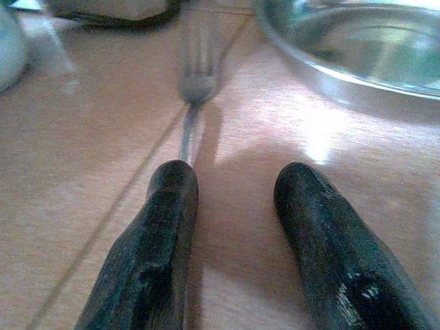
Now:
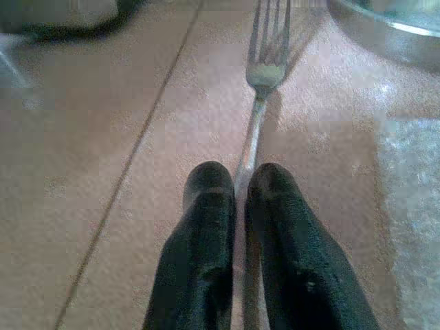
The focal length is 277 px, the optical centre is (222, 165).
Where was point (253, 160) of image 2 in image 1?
moved
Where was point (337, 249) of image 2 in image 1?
on the gripper
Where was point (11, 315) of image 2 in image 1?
out of view
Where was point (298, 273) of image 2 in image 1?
on the gripper
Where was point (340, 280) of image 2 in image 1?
on the gripper
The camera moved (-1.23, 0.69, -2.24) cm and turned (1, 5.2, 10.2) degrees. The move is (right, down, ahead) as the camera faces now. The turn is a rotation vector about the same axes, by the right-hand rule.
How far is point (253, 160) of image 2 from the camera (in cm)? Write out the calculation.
Same point in image 1: it moved, so can't triangulate
Depth by eye ≈ 12.0 cm
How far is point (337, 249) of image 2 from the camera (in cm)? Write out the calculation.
Same point in image 1: it moves with the camera, so can't triangulate
Depth by eye ≈ 6.5 cm
